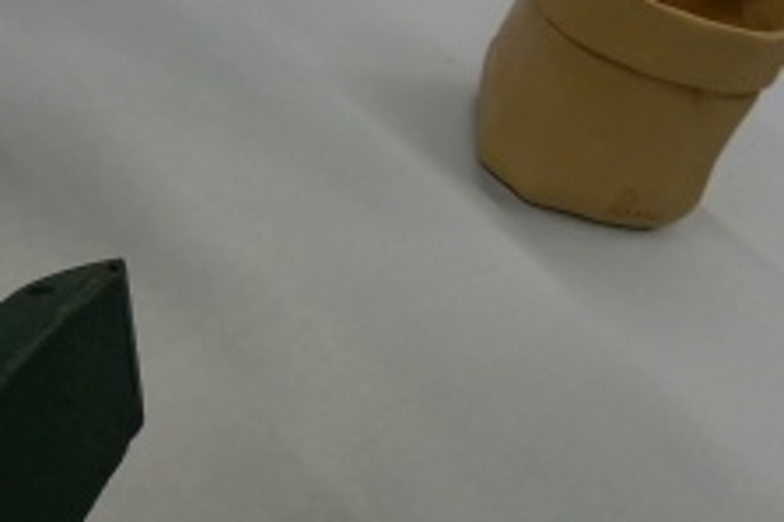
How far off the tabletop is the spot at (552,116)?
It's 3.4 centimeters up.

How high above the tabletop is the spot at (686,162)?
Its height is 3.3 centimeters.

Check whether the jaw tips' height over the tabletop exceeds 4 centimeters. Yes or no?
Yes.

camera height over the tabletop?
The camera is at 15.1 centimeters.

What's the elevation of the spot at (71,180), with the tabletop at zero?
It's 0.0 centimeters up.

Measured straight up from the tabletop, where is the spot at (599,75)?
Its height is 5.2 centimeters.

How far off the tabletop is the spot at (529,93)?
Its height is 3.5 centimeters.

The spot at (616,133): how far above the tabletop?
It's 3.7 centimeters up.

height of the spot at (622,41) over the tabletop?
Its height is 6.3 centimeters.

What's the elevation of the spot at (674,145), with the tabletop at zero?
Its height is 3.9 centimeters.

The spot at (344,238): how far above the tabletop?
It's 0.0 centimeters up.

